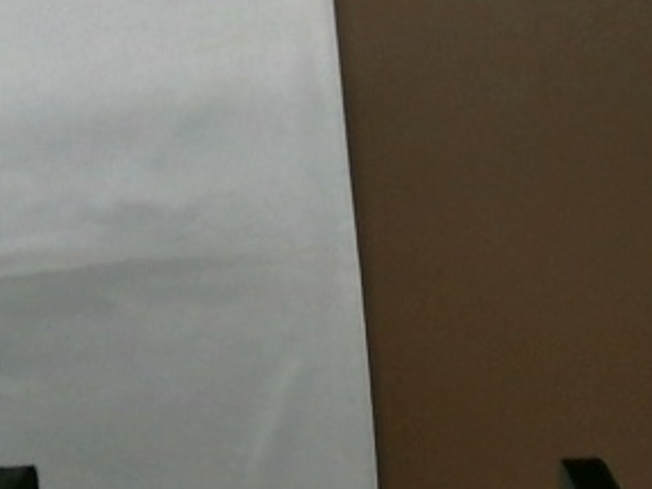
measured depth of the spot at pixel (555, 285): 23.6 in
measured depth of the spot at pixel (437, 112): 22.6 in
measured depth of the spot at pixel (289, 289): 23.8 in
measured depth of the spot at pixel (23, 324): 24.2 in
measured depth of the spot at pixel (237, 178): 23.1 in
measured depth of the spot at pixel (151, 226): 23.4 in
